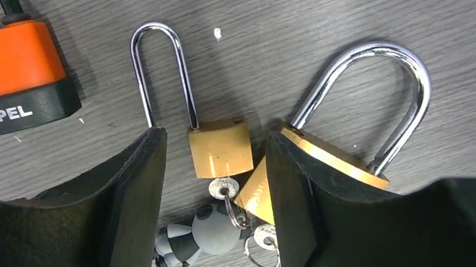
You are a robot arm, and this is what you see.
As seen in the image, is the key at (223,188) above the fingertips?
no
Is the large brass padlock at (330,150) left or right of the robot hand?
right
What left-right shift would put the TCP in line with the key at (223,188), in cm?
right: 0.3
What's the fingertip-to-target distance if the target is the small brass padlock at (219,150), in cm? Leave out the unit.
0.6
